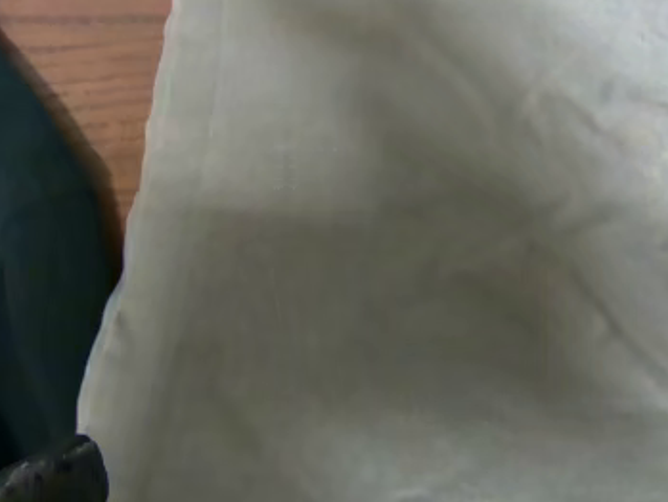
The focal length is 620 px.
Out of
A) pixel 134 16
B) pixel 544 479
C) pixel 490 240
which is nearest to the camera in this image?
pixel 544 479

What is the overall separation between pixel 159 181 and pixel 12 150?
4.4 centimetres

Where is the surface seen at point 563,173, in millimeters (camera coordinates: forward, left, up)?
(198, -76, 26)

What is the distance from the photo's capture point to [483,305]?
0.616ft

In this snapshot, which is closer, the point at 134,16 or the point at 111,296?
the point at 111,296

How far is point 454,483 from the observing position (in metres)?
0.17

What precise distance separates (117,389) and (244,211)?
6.5 cm

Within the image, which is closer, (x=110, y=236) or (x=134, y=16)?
(x=110, y=236)

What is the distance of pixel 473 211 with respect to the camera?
19.7 centimetres

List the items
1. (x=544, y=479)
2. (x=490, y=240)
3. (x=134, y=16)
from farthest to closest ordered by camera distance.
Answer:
(x=134, y=16), (x=490, y=240), (x=544, y=479)

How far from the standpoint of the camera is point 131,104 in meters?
0.22

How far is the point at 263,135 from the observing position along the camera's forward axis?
21.1 centimetres

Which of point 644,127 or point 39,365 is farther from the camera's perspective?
point 644,127

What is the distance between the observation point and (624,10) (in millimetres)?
214

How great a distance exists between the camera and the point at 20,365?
0.595ft

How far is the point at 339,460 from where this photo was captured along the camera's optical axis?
17.9 cm

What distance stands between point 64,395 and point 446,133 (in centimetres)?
13.9

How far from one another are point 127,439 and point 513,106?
16.0 cm

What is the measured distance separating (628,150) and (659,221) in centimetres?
2.6

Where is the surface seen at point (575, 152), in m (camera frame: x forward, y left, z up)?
(0.200, -0.081, 0.033)

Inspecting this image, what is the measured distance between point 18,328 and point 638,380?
0.591 ft

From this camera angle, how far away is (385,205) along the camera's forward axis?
200 mm

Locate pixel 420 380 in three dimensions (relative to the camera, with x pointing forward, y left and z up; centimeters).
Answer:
(18.3, -2.6, -3.8)
